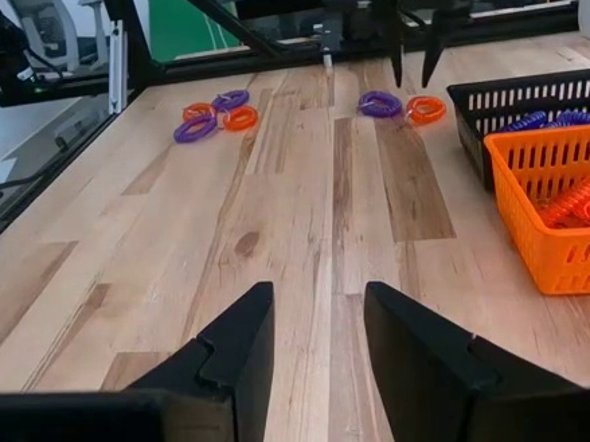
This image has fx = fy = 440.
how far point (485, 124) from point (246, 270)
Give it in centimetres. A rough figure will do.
25cm
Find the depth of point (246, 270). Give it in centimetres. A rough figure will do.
31cm
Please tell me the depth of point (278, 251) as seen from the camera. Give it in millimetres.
324mm
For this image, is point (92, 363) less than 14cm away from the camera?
No
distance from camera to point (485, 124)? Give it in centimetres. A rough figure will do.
39cm
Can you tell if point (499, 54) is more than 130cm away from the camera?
No
